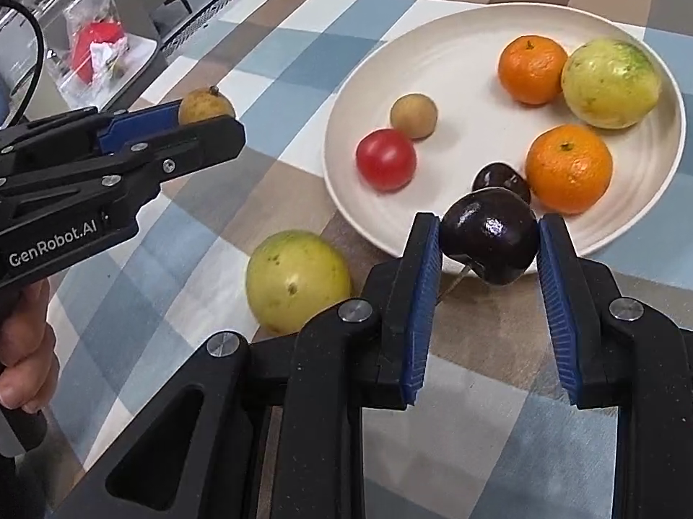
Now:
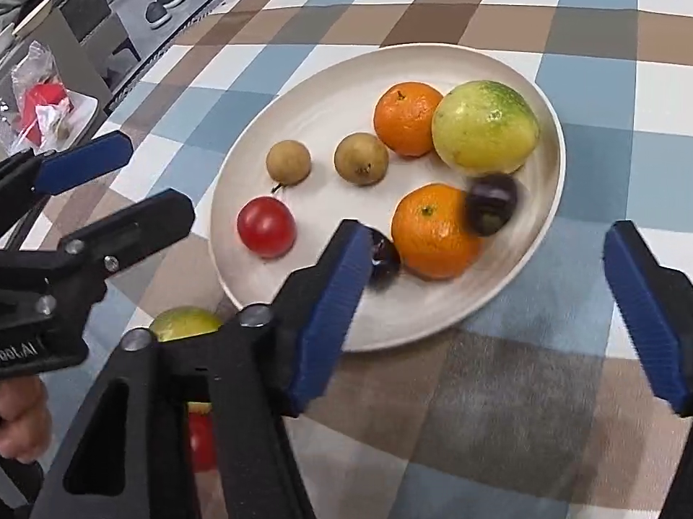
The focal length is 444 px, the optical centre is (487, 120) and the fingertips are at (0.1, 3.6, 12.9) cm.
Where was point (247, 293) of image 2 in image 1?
[366, 220]
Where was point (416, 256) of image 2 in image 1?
[550, 190]
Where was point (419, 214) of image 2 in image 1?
[559, 149]
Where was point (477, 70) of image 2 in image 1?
[595, 32]
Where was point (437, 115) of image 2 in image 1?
[572, 64]
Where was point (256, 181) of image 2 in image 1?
[372, 114]
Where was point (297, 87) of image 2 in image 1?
[410, 33]
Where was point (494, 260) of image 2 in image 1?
[618, 202]
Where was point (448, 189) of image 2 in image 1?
[583, 130]
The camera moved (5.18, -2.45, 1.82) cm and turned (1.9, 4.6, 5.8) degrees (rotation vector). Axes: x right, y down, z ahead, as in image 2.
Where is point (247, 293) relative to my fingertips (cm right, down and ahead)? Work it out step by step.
In image 1: (366, 220)
Lens distortion: too large to triangulate
Estimated depth: about 19.7 cm
Right of the camera: about -12.7 cm
Down from the camera: about 9.2 cm
Offset = (right, down, depth) - fingertips = (-12.7, 9.2, 19.7) - (0.1, 3.6, 12.9) = (-12.8, 5.6, 6.8) cm
Between the fingers? no
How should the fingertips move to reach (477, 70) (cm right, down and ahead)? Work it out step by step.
In image 1: (595, 32)
Lens distortion: small
Corrected for the turn = (595, 32) rotated by (-1.9, -4.6, -5.8) degrees = (549, 40)
Disparity in x = 549 - 477 = 72 px
Pixels from centre = 549 - 487 = 62 px
Depth = (focal length * move right - pixels from centre * move ahead) / disparity = (444 * 5.18 - 62 * 1.82) / 72 = (2299.92 - 112.84) / 72 = 2187.08 / 72 = 30.4 cm
Right of the camera = (x - centre x) * depth / focal length = (477 - 487) * 30.4 / 444 = -0.7 cm
Down from the camera = (y - centre y) * depth / focal length = (70 - 120) * 30.4 / 444 = -3.4 cm
Offset = (right, down, depth) - fingertips = (-0.7, -3.4, 30.4) - (0.1, 3.6, 12.9) = (-0.8, -7.0, 17.5) cm
Between the fingers? no
